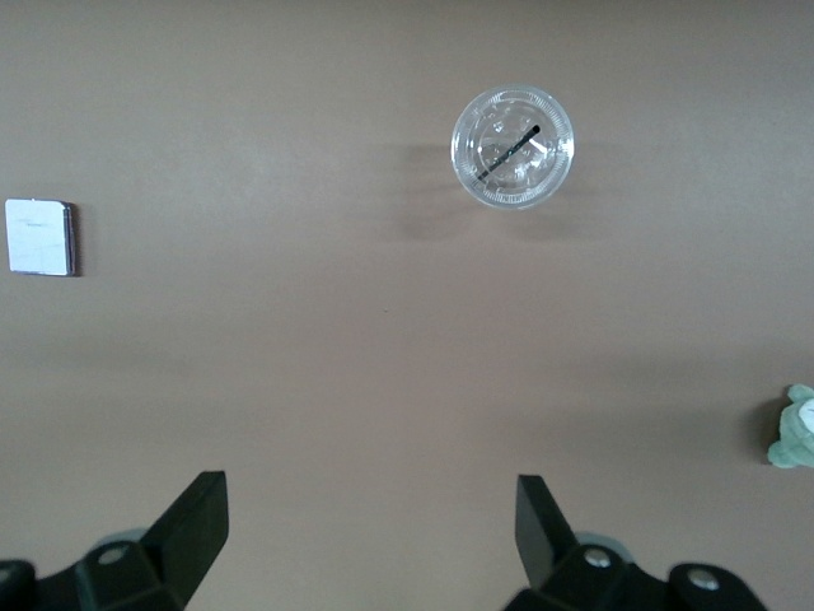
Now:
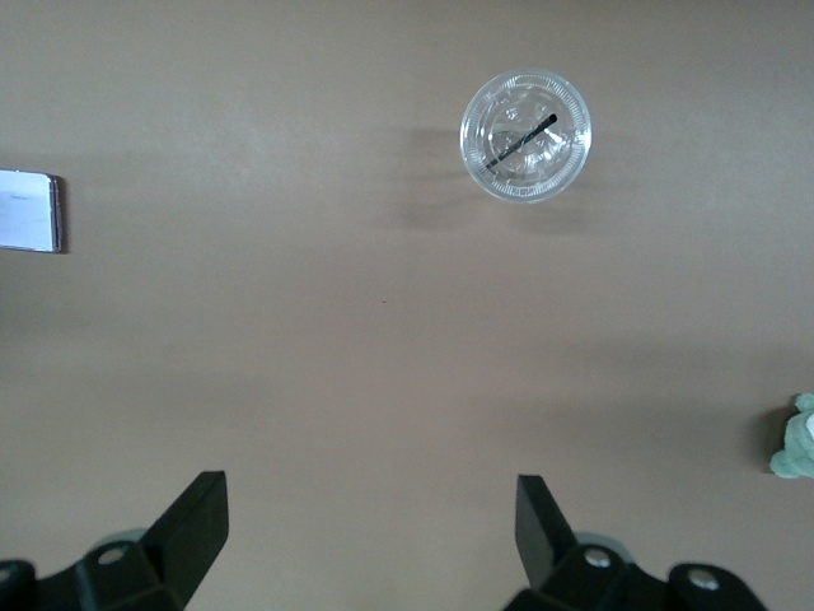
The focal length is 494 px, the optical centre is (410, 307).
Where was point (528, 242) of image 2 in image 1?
[521, 248]
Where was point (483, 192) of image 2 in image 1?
[477, 202]
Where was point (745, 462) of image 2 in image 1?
[743, 455]
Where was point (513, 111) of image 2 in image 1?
[499, 124]
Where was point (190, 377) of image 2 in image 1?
[200, 391]
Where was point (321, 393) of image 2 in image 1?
[327, 403]
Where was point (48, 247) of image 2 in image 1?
[63, 271]
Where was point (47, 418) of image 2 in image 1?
[62, 437]
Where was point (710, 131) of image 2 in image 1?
[689, 137]
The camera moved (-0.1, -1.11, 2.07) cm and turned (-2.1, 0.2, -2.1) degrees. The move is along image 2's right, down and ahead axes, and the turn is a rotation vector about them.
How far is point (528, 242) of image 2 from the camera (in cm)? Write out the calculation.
In image 1: (521, 248)
Lens distortion: small
Without the rotation = (521, 248) rotated by (2.1, -0.2, 2.1) degrees = (522, 234)
Parallax in y = 234 - 242 = -8 px, too small to triangulate
Depth ≈ 52.6 cm
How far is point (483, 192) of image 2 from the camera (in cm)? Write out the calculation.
In image 1: (477, 202)
Lens distortion: small
Without the rotation = (477, 202) rotated by (2.1, -0.2, 2.1) degrees = (480, 186)
Parallax in y = 186 - 192 = -6 px, too small to triangulate
Depth ≈ 52.0 cm
